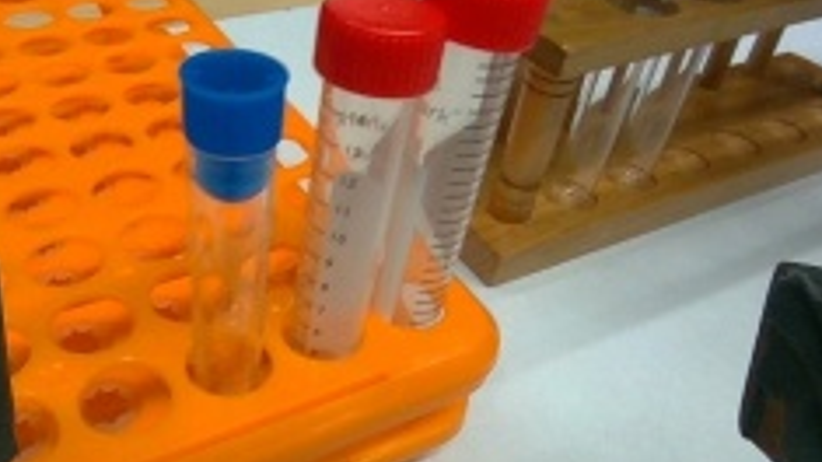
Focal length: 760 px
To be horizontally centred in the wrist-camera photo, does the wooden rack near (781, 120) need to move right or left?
left
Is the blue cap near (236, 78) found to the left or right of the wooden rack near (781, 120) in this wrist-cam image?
left
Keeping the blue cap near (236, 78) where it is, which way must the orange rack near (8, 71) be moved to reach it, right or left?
right
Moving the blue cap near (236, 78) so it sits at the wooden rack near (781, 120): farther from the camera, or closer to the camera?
farther
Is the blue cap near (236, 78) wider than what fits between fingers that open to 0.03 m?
no
